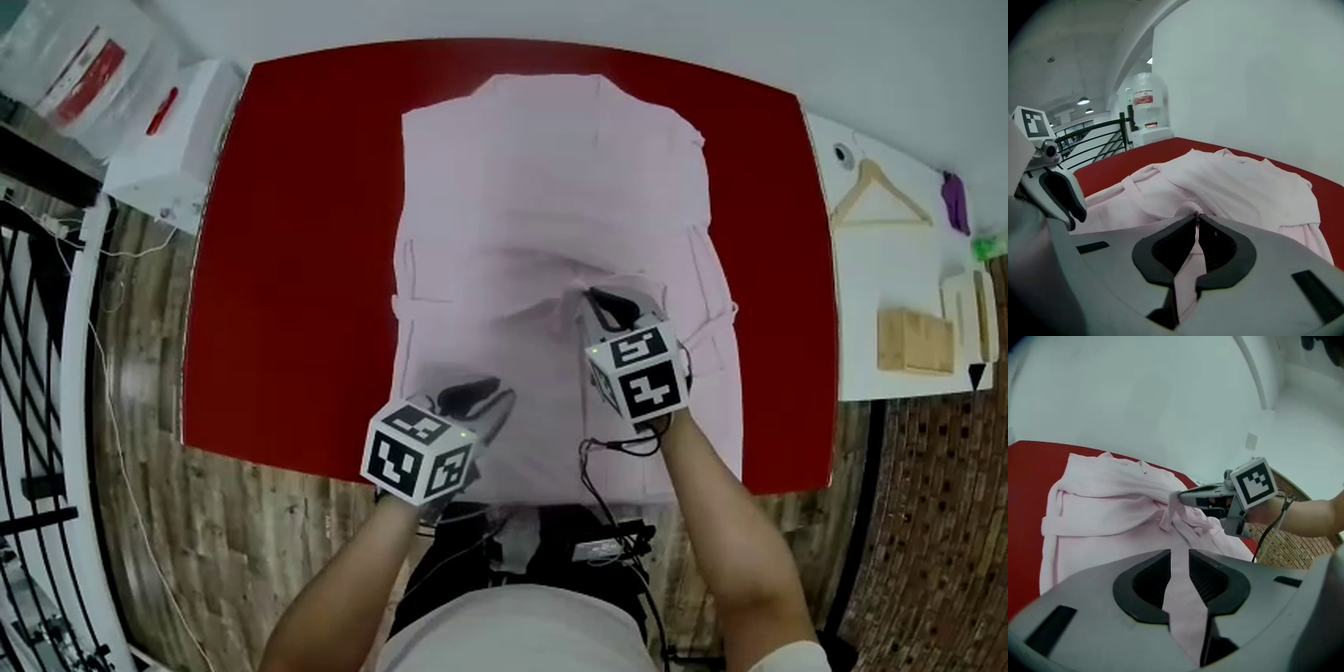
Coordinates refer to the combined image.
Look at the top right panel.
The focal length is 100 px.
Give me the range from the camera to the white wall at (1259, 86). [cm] about 27.3 cm
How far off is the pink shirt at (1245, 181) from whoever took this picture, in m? about 0.232 m
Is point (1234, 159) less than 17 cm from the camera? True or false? false
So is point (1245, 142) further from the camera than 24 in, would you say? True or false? false
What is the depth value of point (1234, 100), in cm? about 39.8 cm
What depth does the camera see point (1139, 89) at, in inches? about 25.4 in
